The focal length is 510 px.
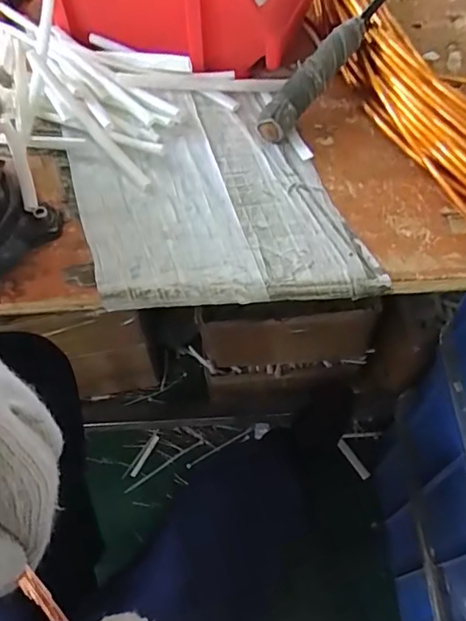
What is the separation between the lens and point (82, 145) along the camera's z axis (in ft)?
1.548

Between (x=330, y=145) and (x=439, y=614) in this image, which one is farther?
(x=439, y=614)

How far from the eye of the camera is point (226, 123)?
19.74 inches

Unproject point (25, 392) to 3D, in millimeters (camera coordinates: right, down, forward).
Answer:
(-70, 29, 172)

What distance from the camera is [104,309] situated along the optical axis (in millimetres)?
395

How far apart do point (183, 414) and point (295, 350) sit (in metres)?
0.265

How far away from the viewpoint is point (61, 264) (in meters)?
0.408

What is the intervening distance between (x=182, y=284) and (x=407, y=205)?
199mm

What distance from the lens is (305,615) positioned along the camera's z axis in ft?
3.184

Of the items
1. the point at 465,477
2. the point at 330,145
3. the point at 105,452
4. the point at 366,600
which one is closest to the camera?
the point at 330,145

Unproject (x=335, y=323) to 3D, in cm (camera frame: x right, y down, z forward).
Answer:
(18.2, 2.7, 90.4)

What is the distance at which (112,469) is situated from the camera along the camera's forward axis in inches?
42.98

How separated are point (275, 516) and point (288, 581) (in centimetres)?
14.5

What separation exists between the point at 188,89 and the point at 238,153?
91 mm

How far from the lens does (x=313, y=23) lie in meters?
0.592

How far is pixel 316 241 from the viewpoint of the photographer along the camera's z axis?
0.414m

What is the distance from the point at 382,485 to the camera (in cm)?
107.3

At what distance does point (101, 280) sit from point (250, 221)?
0.130 meters

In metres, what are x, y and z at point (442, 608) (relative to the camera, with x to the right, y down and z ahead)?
(0.327, 0.466, 0.725)

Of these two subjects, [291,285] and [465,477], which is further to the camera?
[465,477]

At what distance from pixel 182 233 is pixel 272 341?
531 mm

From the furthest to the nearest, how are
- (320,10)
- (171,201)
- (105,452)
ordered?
(105,452), (320,10), (171,201)

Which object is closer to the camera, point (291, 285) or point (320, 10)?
point (291, 285)
